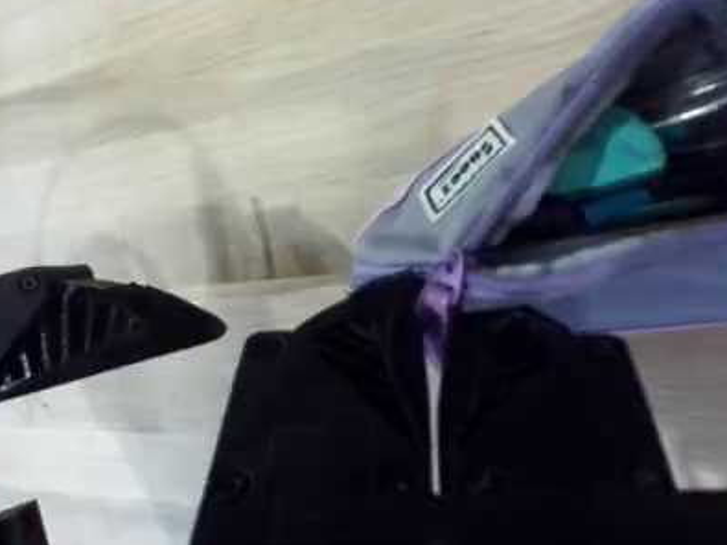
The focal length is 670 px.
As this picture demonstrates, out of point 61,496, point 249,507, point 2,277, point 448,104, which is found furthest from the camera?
point 61,496

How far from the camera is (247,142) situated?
0.372m

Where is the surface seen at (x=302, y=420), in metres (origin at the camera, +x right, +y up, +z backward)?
(-0.010, -0.026, -0.122)

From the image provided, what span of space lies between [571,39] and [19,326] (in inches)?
9.36

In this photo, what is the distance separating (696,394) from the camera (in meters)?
0.272

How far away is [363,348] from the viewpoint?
0.145m

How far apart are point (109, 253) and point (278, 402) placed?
34.6cm

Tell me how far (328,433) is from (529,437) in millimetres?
35

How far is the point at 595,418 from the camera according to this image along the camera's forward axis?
0.117m

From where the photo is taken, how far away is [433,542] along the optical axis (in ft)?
0.309

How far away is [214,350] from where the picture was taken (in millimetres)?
409

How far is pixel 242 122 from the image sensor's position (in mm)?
371

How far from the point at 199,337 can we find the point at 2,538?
0.347 ft

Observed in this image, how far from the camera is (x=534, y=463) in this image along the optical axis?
110 millimetres

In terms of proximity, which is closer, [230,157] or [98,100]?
[230,157]

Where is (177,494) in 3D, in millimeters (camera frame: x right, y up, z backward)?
(-116, -140, -445)

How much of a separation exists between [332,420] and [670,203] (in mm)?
142

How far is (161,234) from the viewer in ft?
1.363

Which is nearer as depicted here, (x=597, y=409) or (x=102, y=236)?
(x=597, y=409)

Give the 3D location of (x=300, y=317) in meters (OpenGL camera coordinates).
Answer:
(-0.033, -0.024, -0.373)

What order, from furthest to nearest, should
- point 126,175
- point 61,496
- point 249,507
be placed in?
1. point 61,496
2. point 126,175
3. point 249,507

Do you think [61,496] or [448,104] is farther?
[61,496]

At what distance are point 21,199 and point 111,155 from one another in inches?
3.67
